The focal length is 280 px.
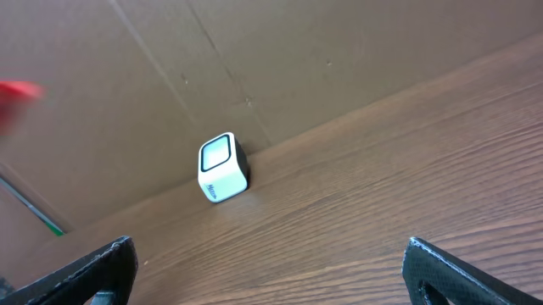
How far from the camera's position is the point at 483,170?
1.019ft

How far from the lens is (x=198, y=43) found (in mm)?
578

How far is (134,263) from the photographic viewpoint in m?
0.095

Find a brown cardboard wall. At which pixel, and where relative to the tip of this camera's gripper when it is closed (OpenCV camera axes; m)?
(254, 58), offset (-0.031, -0.231, 0.486)

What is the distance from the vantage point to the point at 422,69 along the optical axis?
0.552m

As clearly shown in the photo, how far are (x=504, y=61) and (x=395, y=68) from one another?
0.174 metres

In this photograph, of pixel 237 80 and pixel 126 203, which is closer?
pixel 237 80

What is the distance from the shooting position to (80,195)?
0.851m

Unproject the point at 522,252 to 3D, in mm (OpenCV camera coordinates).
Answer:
(208, 83, 225)

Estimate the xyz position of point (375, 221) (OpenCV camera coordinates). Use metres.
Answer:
(0.126, 0.083, 0.326)

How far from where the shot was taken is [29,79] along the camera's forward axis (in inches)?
26.31

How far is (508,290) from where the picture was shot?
0.060 metres

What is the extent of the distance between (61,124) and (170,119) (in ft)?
1.026

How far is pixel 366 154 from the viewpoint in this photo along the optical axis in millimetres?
448

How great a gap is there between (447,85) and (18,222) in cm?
131.1

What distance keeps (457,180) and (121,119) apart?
28.03 inches

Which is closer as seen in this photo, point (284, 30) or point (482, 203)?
point (482, 203)

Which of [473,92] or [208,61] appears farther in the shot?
[208,61]
